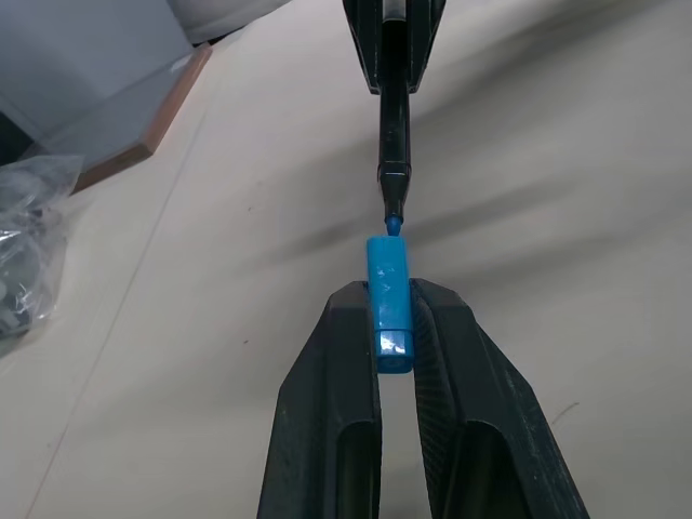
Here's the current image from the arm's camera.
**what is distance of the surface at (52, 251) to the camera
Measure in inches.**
around 14.7 in

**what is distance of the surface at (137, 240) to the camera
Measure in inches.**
around 13.6 in

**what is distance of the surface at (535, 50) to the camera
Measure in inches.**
around 10.3 in

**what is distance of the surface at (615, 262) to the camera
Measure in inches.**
around 5.9 in

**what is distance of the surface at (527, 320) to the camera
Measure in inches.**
around 6.0 in

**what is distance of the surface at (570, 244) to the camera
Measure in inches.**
around 6.4 in

